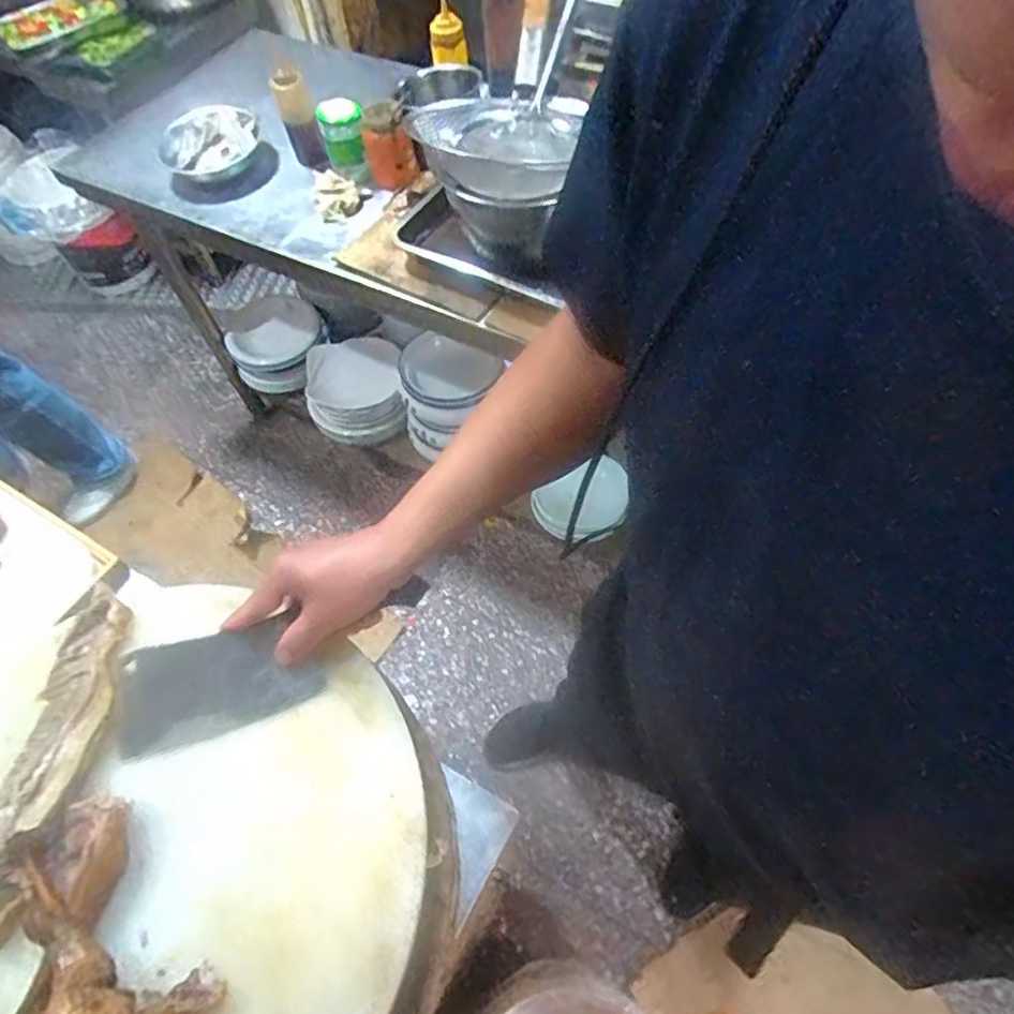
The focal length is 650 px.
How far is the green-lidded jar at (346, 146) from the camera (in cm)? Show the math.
Edges: (344, 97), (355, 182)
True size ≈ 14.6 cm
Size in the image = sqrt((355 - 344)^2 + (182 - 97)^2) = 86 px
Distance from the camera = focal length * true size / size in the image = 650 * 14.6 / 86 = 110.3 cm
